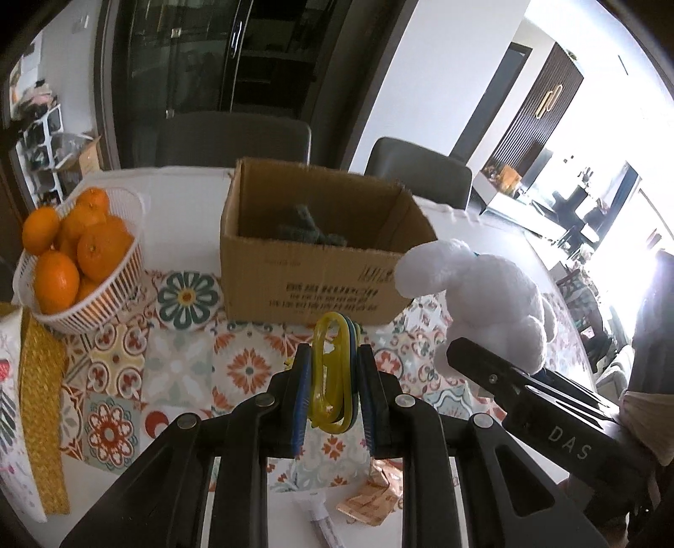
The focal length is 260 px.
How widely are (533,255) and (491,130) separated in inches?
90.59

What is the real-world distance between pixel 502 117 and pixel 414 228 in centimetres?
284.8

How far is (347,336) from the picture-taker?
11.4 centimetres

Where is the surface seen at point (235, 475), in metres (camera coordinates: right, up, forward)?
(-0.023, -0.044, 0.045)

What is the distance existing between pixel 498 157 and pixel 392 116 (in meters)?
1.838

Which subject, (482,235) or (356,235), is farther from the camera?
(482,235)

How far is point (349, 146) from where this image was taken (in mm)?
1292

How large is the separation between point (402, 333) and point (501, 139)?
2783 millimetres

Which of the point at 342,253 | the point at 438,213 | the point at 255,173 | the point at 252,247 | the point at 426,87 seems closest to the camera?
the point at 252,247

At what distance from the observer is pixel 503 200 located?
2.149 metres

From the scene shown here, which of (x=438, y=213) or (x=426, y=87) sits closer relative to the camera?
(x=438, y=213)

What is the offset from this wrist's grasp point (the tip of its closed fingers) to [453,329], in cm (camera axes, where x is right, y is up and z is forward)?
(7.3, 0.9, 1.4)

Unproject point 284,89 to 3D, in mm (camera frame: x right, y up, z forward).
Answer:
(-561, 2258, 2293)

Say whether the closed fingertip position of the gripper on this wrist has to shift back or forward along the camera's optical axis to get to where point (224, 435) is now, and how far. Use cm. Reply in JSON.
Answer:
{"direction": "back", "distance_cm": 6.7}

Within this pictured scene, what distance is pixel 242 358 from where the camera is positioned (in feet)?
0.964

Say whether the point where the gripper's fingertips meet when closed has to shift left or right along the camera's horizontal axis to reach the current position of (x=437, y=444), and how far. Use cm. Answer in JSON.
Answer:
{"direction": "right", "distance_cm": 2.7}

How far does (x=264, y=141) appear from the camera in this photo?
1.618 ft

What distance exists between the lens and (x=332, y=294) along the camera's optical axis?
0.285 meters

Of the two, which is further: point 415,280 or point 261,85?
point 261,85

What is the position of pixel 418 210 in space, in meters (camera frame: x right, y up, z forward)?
(0.111, 0.099, 0.316)

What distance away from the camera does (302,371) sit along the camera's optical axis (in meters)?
0.091

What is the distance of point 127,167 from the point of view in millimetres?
1150

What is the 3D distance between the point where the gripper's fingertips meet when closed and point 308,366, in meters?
0.036

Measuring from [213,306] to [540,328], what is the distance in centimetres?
34.8

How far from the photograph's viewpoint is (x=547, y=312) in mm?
147

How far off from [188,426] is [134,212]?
1.307 feet

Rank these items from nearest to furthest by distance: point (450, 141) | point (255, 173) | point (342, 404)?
point (342, 404)
point (255, 173)
point (450, 141)
